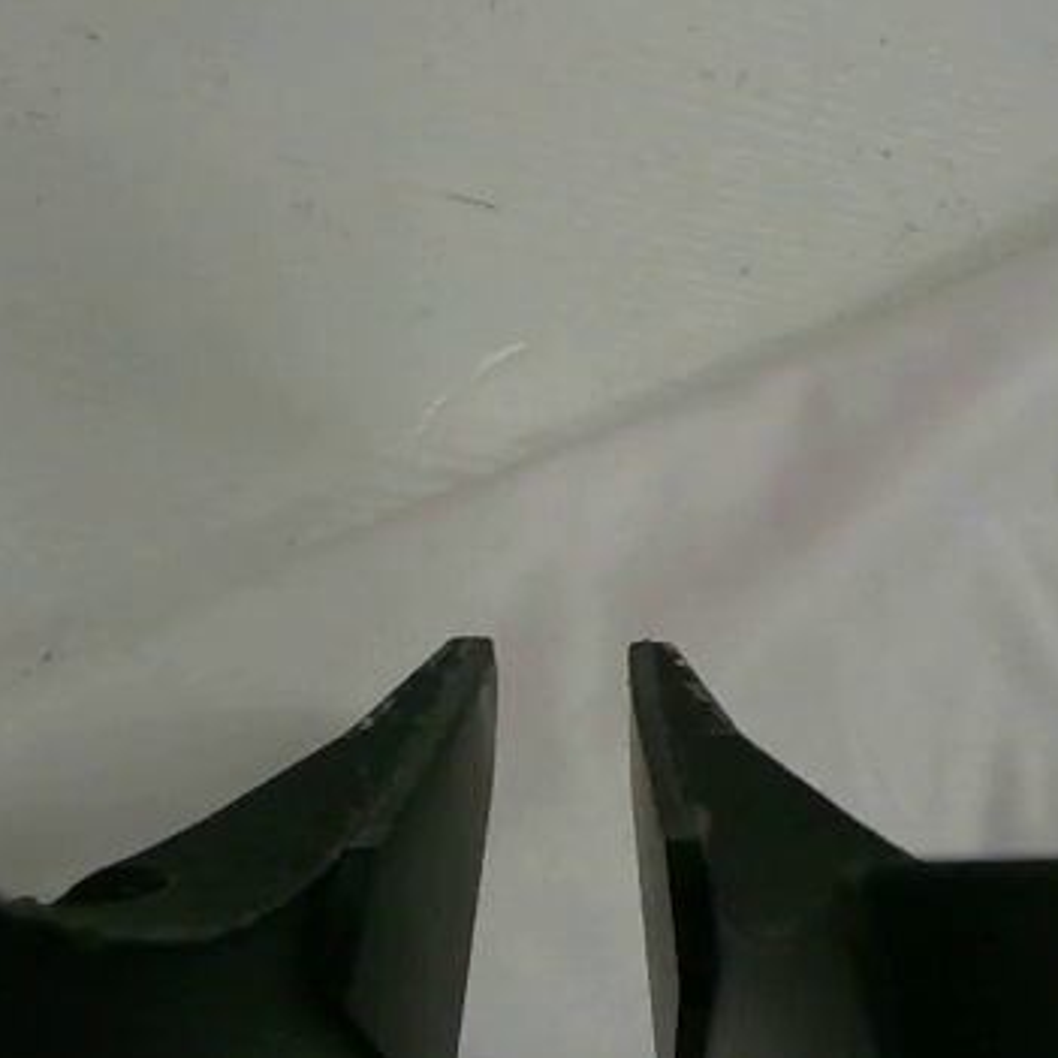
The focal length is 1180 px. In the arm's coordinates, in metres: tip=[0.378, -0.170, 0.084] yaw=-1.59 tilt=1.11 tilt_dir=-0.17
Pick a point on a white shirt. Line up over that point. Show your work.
White shirt: at (1008, 553)
Going straight down, the gripper lands at: (456, 704)
Error right in the picture: about 0.118 m
Error up in the picture: about 0.034 m
Picture right, in the arm's axes = (cos(yaw), sin(yaw)) = (cos(-1.59), sin(-1.59)) = (-0.019, -1.000)
Picture up, in the arm's axes = (-sin(yaw), cos(yaw)) = (1.000, -0.019)
Move = error right * picture right + error up * picture up = 0.118 * (-0.019, -1.000) + 0.034 * (1.000, -0.019) = (0.032, -0.119) m
Goal = tip + move = (0.378, -0.170) + (0.032, -0.119) = (0.410, -0.289) m
Length of the move = sqrt(0.032^2 + (-0.119)^2) = 0.123 m
Lined up already (within 0.02 m)? 0.123 >= 0.02, so no
